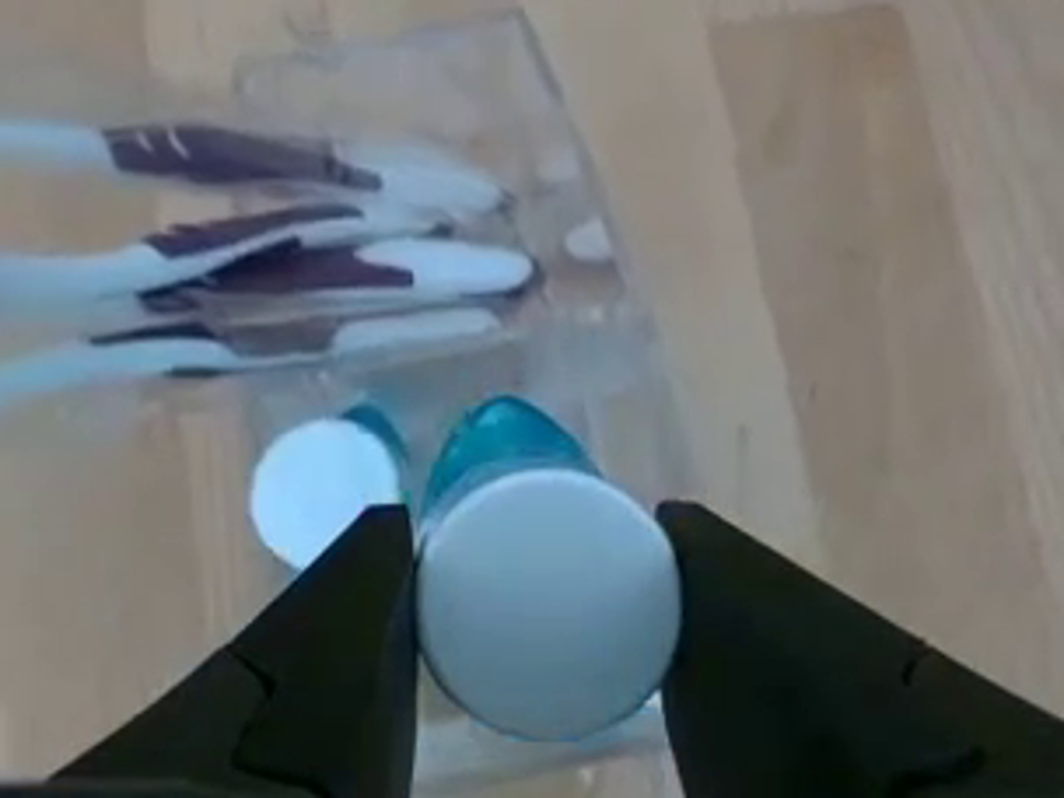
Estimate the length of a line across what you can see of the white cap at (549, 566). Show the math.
Physical size ≈ 2.1 cm
Opposite edges: (549, 470), (549, 740)
Size in the image = 740 - 470 = 270 px
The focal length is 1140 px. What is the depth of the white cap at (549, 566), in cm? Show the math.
Distance from the camera = focal length * physical size / size in the image = 1140 * 2.1 / 270 = 8.9 cm
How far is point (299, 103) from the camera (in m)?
0.27
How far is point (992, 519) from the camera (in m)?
0.24
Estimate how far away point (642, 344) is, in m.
0.26
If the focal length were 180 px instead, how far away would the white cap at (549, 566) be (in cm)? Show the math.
Distance from the camera = focal length * physical size / size in the image = 180 * 2.1 / 270 = 1.4 cm
